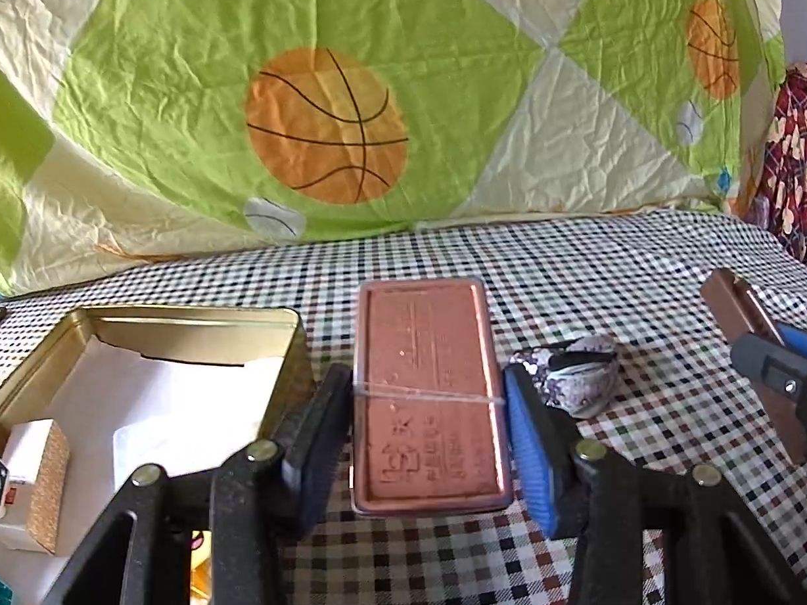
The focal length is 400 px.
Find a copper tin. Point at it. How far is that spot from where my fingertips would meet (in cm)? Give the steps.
Where the fingertips would meet: at (425, 376), depth ≈ 13.1 cm
Copper tin: at (428, 404), depth ≈ 10.6 cm
Forward = object depth − fingertip depth = 10.6 − 13.1 = -2.5 cm
Right of the fingertips ≈ 0.1 cm
Down from the fingertips ≈ 0.2 cm
Distance = √(forward² + right² + down²) = √((-2.5)² + 0.1² + 0.2²) = 2.5 cm
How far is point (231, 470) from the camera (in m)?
0.07
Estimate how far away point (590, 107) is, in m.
0.41
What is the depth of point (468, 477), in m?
0.09
